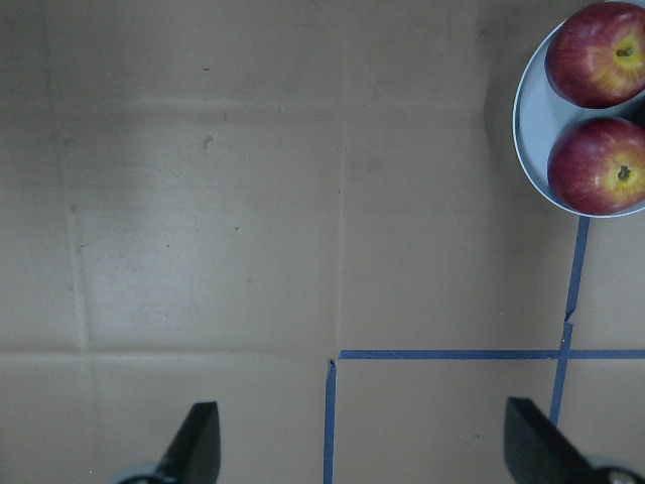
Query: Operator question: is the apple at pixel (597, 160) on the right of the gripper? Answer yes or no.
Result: yes
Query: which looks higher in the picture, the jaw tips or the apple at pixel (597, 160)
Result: the apple at pixel (597, 160)
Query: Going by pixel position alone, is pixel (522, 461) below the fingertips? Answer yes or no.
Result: yes
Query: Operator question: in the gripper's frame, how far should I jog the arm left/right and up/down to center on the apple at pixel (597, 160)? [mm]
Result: right by 199 mm and up by 101 mm
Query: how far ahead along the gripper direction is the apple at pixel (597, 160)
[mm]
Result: roughly 218 mm
